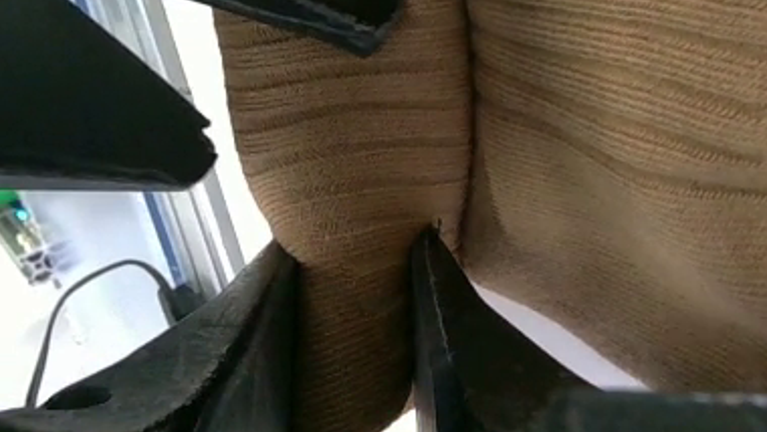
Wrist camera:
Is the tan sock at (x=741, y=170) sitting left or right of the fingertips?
Going by the photo, right.

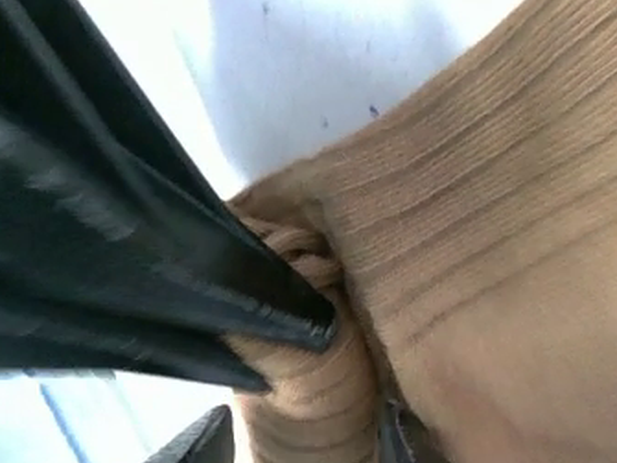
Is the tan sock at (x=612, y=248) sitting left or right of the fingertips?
Going by the photo, right.

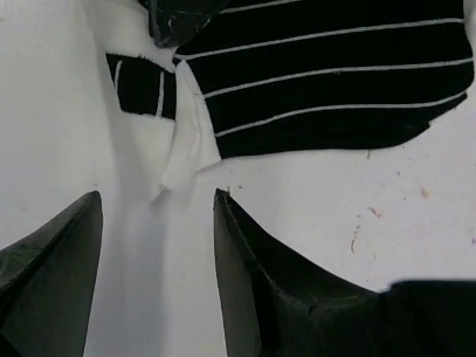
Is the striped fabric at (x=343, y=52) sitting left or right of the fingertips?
Going by the photo, right.

